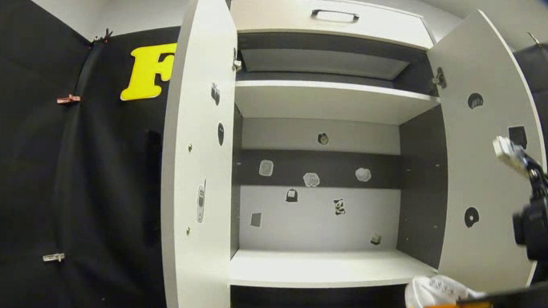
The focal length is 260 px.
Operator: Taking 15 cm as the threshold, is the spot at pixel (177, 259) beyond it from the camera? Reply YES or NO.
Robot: YES
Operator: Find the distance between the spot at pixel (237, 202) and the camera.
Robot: The depth is 67.8 cm.
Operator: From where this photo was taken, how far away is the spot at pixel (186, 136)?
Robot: About 26.0 cm from the camera.
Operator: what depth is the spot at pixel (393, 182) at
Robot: Depth: 73.1 cm.
